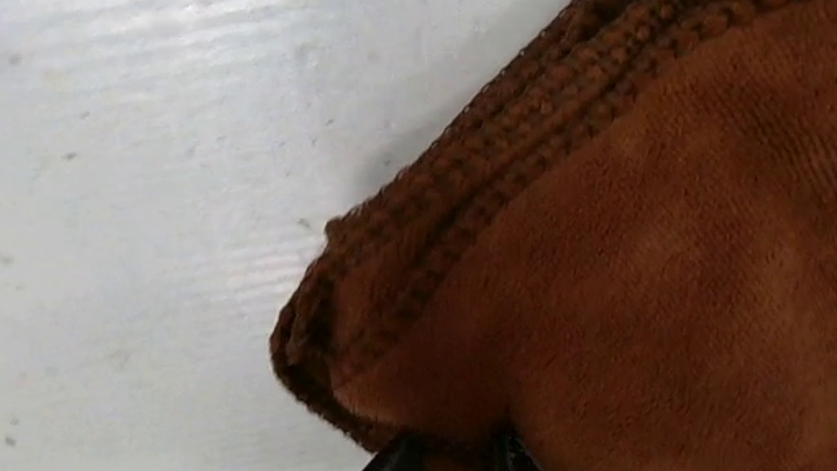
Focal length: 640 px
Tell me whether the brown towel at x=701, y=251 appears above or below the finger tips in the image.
In the image, the brown towel at x=701, y=251 is above the finger tips.

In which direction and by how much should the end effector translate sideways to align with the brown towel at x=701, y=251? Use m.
That's 0.047 m right.

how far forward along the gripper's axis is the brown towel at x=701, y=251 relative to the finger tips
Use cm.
1.1 cm or so.

